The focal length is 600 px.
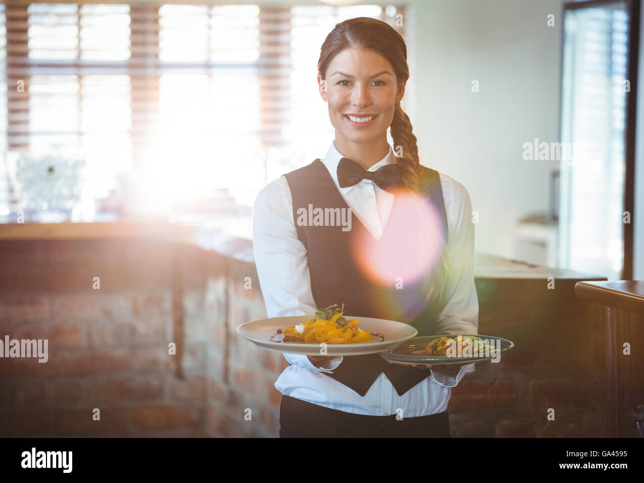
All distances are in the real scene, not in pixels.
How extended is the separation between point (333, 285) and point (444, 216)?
227 millimetres

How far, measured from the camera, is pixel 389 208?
1.04 metres

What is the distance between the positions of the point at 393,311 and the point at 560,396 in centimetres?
67

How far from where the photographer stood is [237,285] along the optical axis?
1.69 m

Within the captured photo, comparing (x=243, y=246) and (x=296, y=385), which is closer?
(x=296, y=385)

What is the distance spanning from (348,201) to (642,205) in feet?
6.85

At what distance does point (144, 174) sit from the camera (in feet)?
8.87

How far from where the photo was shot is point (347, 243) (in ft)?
3.30

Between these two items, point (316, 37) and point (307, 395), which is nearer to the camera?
point (307, 395)

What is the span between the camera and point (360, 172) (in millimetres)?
1017

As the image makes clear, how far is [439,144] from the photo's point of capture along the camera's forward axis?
14.0ft

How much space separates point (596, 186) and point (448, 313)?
9.60 ft

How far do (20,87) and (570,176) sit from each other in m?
3.70

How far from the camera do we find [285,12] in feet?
14.4

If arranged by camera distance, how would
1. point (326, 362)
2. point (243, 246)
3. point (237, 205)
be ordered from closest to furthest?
point (326, 362)
point (243, 246)
point (237, 205)

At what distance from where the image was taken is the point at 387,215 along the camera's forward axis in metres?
1.04

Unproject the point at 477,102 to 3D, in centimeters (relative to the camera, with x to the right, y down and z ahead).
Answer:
(109, -97, 422)

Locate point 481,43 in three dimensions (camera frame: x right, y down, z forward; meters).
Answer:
(1.10, -1.37, 4.19)

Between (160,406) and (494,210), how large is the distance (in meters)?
3.03

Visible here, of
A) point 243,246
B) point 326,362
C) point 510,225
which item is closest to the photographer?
point 326,362

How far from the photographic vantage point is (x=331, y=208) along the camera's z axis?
1026 millimetres

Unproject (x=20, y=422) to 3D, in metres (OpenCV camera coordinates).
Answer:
(-0.92, 0.55, 1.84)

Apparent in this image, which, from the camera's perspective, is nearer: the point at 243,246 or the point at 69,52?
the point at 243,246
